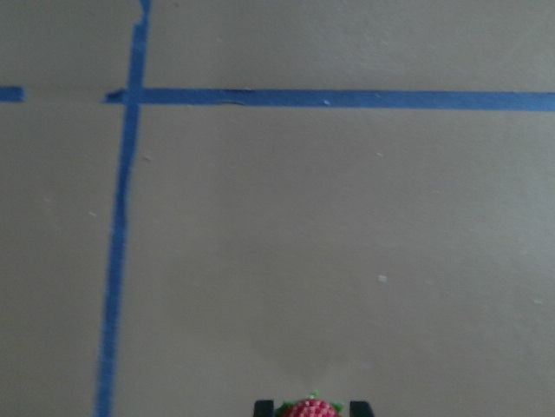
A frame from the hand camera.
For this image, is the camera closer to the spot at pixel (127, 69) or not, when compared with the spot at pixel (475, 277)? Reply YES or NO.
NO

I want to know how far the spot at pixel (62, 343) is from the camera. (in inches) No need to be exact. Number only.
9

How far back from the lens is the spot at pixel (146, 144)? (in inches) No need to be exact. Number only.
9

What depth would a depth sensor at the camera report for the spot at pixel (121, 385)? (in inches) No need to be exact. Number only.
8

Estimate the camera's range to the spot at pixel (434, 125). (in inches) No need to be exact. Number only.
8

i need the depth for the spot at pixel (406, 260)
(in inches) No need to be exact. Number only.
8

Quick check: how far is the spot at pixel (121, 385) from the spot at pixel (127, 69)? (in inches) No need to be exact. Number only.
7

